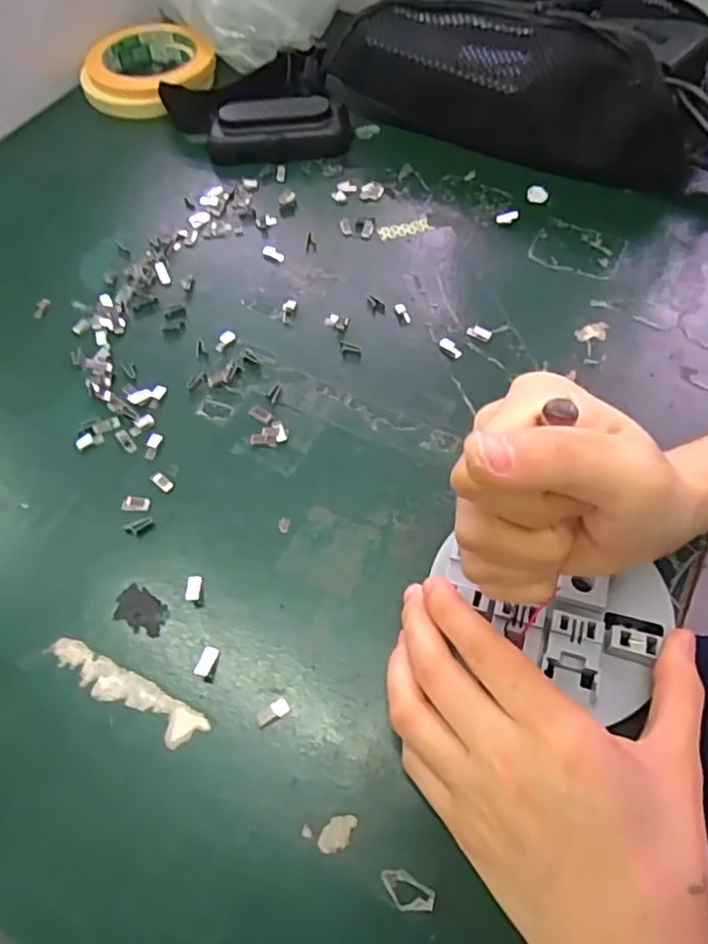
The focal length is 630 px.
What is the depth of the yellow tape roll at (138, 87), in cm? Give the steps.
Opposite edges: (80, 71), (215, 71)
True span ≈ 11.6 cm
Span in the image = 215 - 80 = 135 px
Distance = focal length · true span / span in the image = 630 · 11.6 / 135 = 54.1 cm
